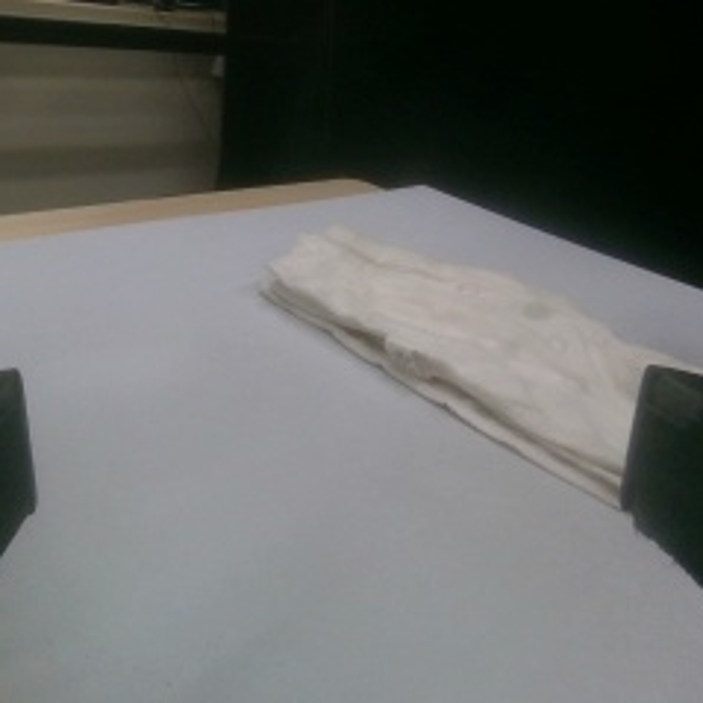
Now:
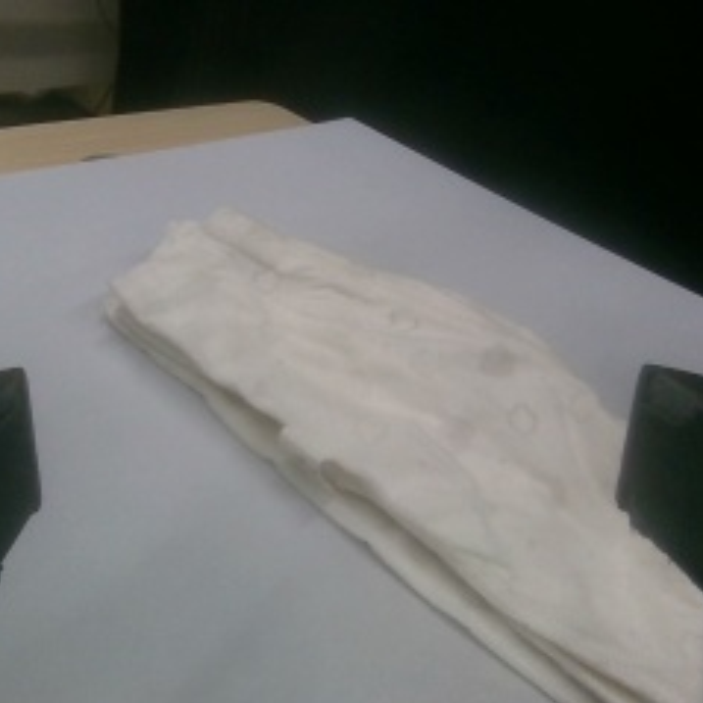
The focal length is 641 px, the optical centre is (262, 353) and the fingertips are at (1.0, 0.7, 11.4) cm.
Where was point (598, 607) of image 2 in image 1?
[605, 439]
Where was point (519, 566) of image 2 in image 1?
[550, 413]
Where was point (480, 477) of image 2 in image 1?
[525, 373]
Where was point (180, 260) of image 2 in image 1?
[311, 255]
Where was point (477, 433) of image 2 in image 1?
[523, 351]
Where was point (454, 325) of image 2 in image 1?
[504, 291]
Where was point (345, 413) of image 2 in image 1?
[428, 333]
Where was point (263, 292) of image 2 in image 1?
[366, 276]
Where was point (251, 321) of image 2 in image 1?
[360, 291]
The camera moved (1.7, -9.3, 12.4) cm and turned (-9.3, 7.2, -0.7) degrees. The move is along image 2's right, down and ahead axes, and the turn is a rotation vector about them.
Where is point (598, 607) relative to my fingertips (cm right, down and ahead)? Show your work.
Same point in image 1: (605, 439)
Lens distortion: small
Without the rotation = (605, 439) rotated by (9.3, -7.2, 0.7) degrees = (505, 336)
Parallax in y = 336 − 607 = -271 px
Pixels from centre = 336 − 353 = -17 px
Depth = (focal length × move down − pixels from centre × move ahead) ÷ parallax = (641 × (-9.3) − (-17) × 12.4) ÷ (-271) = (-5961.3 − (-210.8)) ÷ (-271) = -5750.5 ÷ (-271) = 21.2 cm
Right of the camera = (x − centre x) × depth ÷ focal length = (598 − 262) × 21.2 ÷ 641 = 11.1 cm
Down from the camera = (y − centre y) × depth ÷ focal length = (607 − 353) × 21.2 ÷ 641 = 8.4 cm
From the fingertips = (right, down, depth) − fingertips = (11.1, 8.4, 21.2) − (1.0, 0.7, 11.4) = (10.1, 7.7, 9.8) cm
Is that point where the fingertips would close? no
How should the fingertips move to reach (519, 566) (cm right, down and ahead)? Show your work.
Same point in image 1: (550, 413)
Lens distortion: small
Without the rotation = (550, 413) rotated by (9.3, -7.2, 0.7) degrees = (457, 311)
Parallax in y = 311 − 566 = -255 px
Pixels from centre = 311 − 353 = -42 px
Depth = (focal length × move down − pixels from centre × move ahead) ÷ parallax = (641 × (-9.3) − (-42) × 12.4) ÷ (-255) = (-5961.3 − (-520.8)) ÷ (-255) = -5440.5 ÷ (-255) = 21.3 cm
Right of the camera = (x − centre x) × depth ÷ focal length = (519 − 262) × 21.3 ÷ 641 = 8.5 cm
Down from the camera = (y − centre y) × depth ÷ focal length = (566 − 353) × 21.3 ÷ 641 = 7.1 cm
From the fingertips = (right, down, depth) − fingertips = (8.5, 7.1, 21.3) − (1.0, 0.7, 11.4) = (7.5, 6.4, 9.9) cm
Is that point where the fingertips would close? no
